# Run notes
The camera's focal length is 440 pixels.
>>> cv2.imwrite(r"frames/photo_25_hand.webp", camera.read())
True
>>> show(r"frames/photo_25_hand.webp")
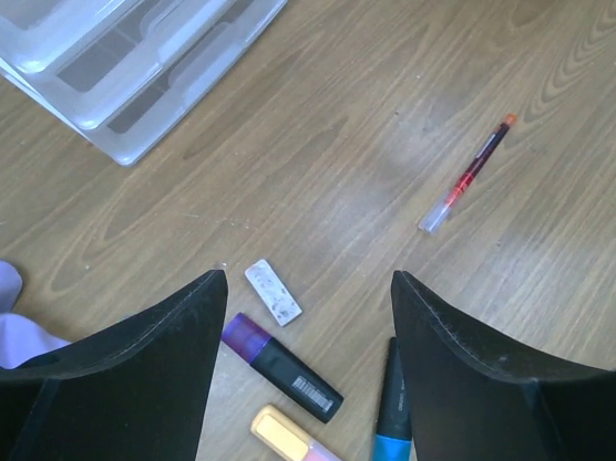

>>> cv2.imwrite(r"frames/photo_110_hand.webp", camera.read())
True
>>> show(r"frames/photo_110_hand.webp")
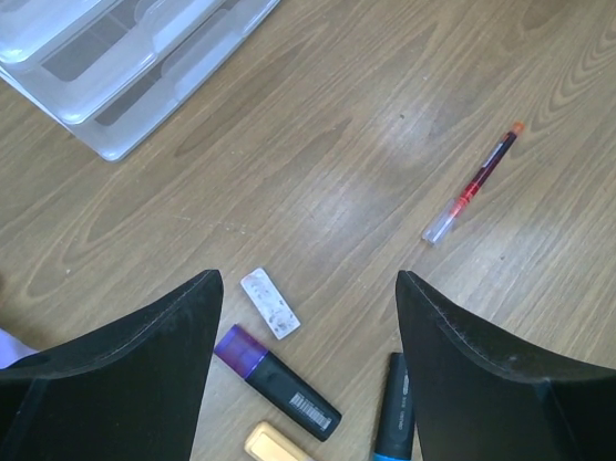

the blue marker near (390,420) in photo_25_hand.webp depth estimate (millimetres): 319
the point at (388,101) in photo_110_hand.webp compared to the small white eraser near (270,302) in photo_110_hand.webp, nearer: small white eraser near (270,302) in photo_110_hand.webp
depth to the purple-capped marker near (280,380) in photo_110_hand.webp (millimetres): 315
